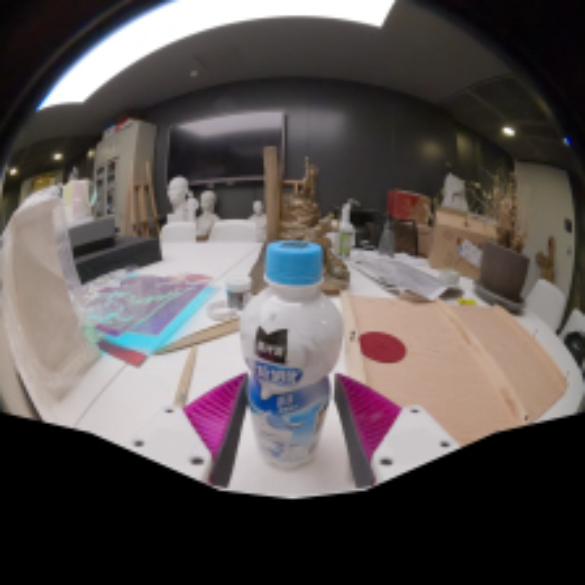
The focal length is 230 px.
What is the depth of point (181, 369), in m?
0.293
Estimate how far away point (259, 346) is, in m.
0.101
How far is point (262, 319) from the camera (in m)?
0.102
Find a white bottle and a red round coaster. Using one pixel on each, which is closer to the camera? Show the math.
White bottle: pixel (291, 332), depth ≈ 9.8 cm
Red round coaster: pixel (385, 348), depth ≈ 36.2 cm
Compare the depths: 9.8 < 36.2
Closer to the camera: white bottle
